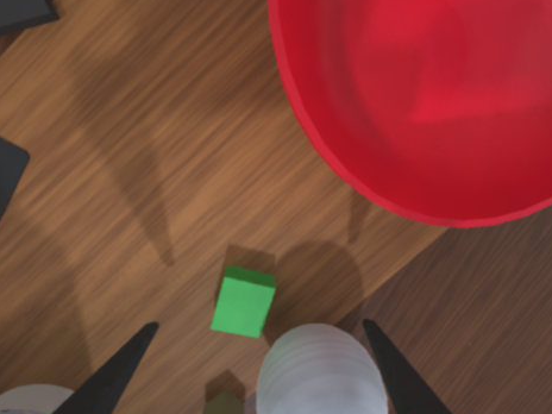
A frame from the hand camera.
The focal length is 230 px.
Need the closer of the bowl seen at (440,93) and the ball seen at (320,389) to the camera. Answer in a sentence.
Out of the bowl seen at (440,93) and the ball seen at (320,389), closest to the camera is the ball.

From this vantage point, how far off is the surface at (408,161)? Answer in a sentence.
The surface at (408,161) is at a depth of 12.4 cm.

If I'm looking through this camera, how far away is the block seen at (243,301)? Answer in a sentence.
In this image, the depth of the block seen at (243,301) is roughly 12.7 cm.

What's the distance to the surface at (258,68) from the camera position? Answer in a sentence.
From the viewpoint of this photo, the surface at (258,68) is 12.1 cm away.

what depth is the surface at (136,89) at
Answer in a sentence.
The distance from the camera to the surface at (136,89) is 11.9 cm.

